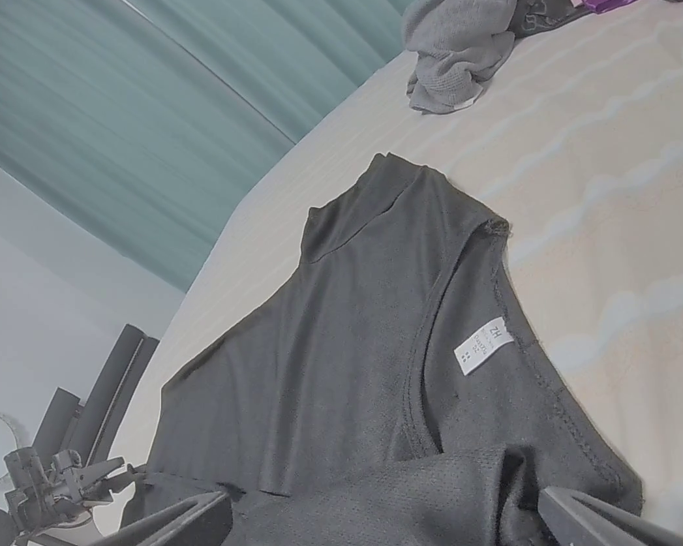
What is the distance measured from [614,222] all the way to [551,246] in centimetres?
3.6

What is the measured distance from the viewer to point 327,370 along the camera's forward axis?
24.4 centimetres

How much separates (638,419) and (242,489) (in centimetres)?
26.6

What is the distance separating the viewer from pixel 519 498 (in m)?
0.10

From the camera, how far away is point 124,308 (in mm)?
2291

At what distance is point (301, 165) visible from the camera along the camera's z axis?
0.92 metres

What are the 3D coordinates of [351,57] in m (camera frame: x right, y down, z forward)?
(0.030, -0.981, 1.434)

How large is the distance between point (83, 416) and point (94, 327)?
24.64 inches

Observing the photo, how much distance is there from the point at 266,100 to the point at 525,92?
1.59 m

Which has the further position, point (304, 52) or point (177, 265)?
point (177, 265)

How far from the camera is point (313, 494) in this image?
0.559 feet

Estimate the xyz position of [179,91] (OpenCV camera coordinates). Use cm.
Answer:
(-83.6, -94.8, 159.8)

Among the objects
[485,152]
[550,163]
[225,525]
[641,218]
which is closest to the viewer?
[225,525]

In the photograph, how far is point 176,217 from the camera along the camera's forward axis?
2.18 metres

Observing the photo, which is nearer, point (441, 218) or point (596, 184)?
point (596, 184)

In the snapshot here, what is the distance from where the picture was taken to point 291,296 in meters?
0.38

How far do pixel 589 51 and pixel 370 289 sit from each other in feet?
1.06

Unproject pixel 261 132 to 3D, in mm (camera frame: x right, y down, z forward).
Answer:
(-422, -739, 1727)

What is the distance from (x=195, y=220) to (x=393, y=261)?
219.6 centimetres

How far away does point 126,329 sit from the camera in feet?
7.29

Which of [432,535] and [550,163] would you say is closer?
[432,535]

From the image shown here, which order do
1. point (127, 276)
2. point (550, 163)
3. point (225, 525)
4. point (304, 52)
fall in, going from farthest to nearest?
point (127, 276) → point (304, 52) → point (550, 163) → point (225, 525)

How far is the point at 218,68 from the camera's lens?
4.959 feet
